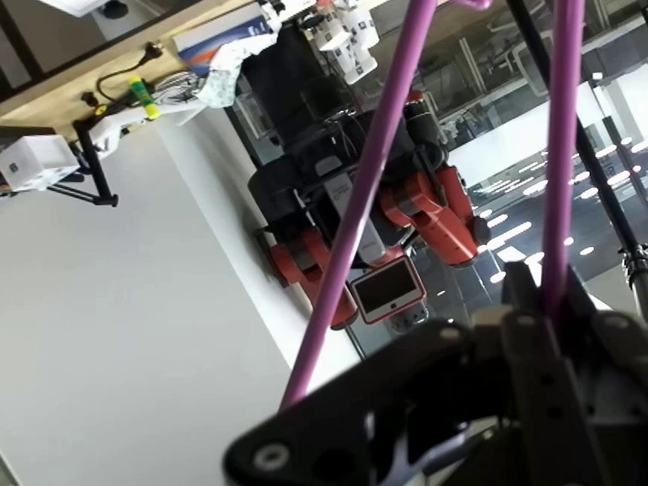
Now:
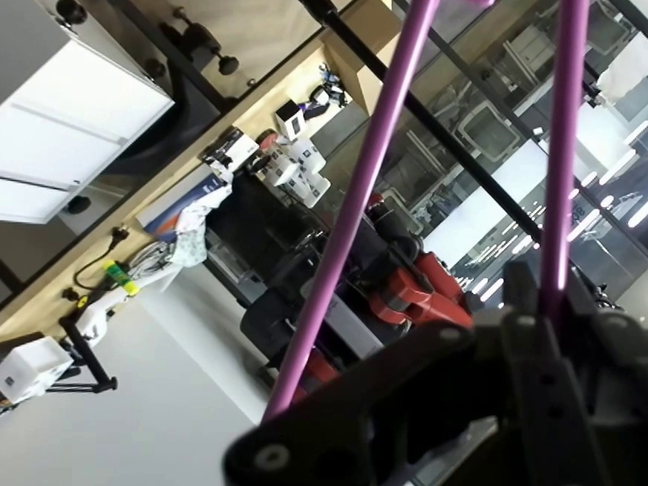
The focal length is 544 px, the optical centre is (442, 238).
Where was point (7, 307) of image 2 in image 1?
[24, 93]
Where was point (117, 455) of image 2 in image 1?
[103, 269]
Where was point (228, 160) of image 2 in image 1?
[281, 7]
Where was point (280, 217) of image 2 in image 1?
[317, 84]
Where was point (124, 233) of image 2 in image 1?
[157, 51]
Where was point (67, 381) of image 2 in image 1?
[69, 184]
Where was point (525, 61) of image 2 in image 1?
[603, 1]
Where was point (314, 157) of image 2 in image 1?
[368, 32]
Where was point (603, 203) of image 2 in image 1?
[634, 168]
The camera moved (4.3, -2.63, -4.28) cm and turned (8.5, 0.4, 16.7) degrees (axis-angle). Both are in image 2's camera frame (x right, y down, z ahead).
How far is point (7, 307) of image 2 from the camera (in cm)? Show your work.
Same point in image 1: (24, 93)
Lens distortion: small
With the camera's turn undone = (24, 93) rotated by (-8.5, -0.4, -16.7) degrees = (10, 300)
Shift in y = 300 - 307 = -7 px, too small to triangulate
Estimated depth ≈ 138.8 cm
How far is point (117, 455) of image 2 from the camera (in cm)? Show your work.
Same point in image 1: (103, 269)
Lens distortion: small
With the camera's turn undone = (103, 269) rotated by (-8.5, -0.4, -16.7) degrees = (122, 452)
Shift in x = 122 - 117 = 5 px, too small to triangulate
Estimated depth ≈ 181.3 cm
